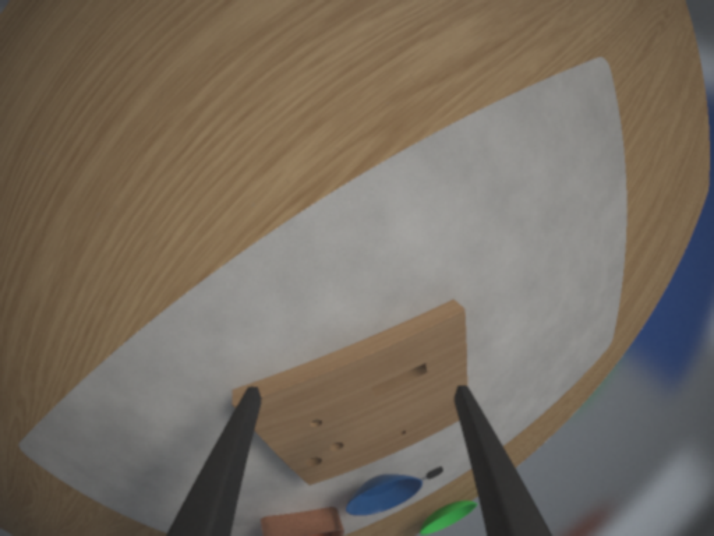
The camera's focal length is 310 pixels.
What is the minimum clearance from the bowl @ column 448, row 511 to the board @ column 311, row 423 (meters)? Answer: 0.284m.
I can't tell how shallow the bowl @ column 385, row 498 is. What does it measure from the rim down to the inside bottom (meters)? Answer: 0.017m.
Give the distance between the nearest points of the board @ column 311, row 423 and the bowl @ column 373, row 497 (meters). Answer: 0.037m.
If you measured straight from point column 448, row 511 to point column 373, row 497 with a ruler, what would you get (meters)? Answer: 0.204m.
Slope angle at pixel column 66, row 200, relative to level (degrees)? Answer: 0 degrees.
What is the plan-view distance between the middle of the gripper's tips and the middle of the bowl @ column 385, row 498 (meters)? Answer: 0.224m.
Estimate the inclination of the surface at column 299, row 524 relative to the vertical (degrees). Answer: 0 degrees.
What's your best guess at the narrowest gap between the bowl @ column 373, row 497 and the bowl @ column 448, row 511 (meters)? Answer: 0.172m.
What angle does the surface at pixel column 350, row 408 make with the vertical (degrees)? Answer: 90 degrees.
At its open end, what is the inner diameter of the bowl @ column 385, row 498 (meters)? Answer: 0.082m.
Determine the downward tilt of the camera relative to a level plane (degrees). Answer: 60 degrees.
